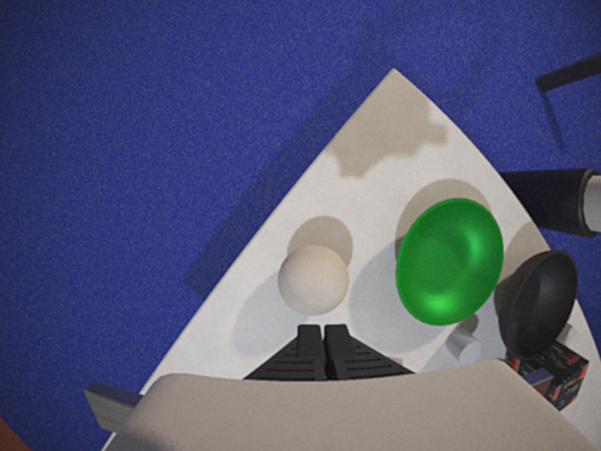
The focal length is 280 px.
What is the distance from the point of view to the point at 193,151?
1067 mm

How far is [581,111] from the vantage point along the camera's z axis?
3.398 ft

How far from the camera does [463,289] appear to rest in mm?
224

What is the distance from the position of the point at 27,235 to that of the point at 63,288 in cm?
43.6

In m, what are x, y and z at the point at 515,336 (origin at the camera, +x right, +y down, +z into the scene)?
(0.240, 0.123, 0.226)

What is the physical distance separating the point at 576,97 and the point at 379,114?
2066 mm

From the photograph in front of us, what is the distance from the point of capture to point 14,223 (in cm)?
108.9

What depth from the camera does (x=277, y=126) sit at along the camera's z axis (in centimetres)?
106.0

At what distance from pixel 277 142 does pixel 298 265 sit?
37.72 inches

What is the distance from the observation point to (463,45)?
1008 mm

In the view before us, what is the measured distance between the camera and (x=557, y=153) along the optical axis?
1073 millimetres

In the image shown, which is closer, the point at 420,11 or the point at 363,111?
the point at 363,111

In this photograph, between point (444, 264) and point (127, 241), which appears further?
point (127, 241)

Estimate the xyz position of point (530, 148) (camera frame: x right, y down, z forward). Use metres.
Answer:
(1.214, -0.408, 1.072)

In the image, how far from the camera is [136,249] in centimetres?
111.5

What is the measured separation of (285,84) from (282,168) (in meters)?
0.359

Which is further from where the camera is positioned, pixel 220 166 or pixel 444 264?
pixel 220 166

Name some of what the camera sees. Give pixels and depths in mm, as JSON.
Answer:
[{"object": "cap", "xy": [463, 346], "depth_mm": 211}, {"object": "bowl", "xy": [449, 262], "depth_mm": 226}, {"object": "ball", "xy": [313, 280], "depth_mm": 177}, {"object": "block", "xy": [567, 335], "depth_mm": 219}, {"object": "box", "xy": [561, 368], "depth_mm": 170}]
